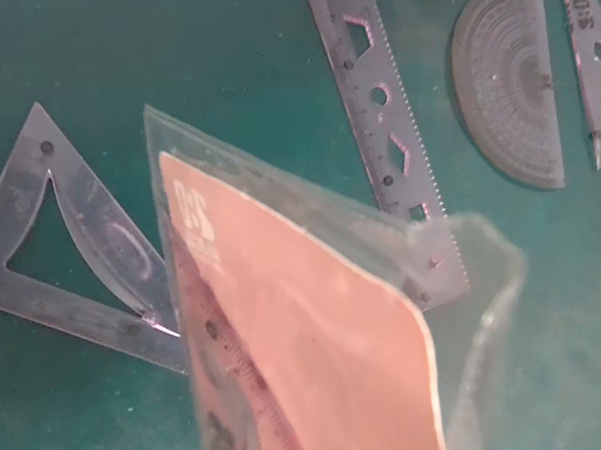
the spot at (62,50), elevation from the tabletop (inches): 0.0
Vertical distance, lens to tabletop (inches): 7.8
